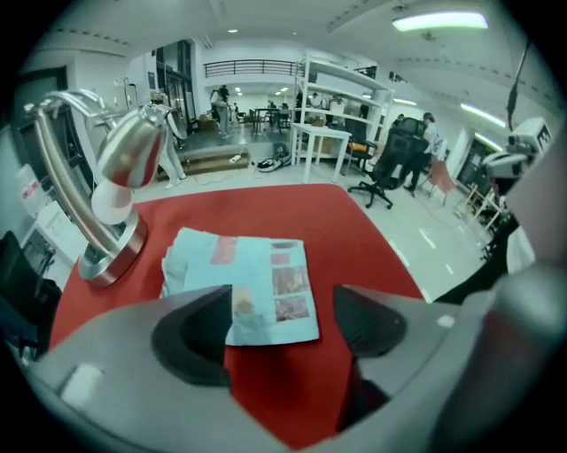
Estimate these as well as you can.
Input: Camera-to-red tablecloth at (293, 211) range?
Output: 0.210 metres
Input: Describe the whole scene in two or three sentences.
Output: A gripper reaches over a red surface where a folded, printed sheet lies near a shiny metal lamp. Behind it is a bright, open indoor space with white shelving, a small white table, office chairs and a few people.
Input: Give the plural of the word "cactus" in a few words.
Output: Cacti or cactuses.
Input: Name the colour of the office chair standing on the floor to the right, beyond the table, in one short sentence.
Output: The office chair is black.
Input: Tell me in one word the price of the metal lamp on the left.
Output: Unknown; a photo can't show the lamp's price.
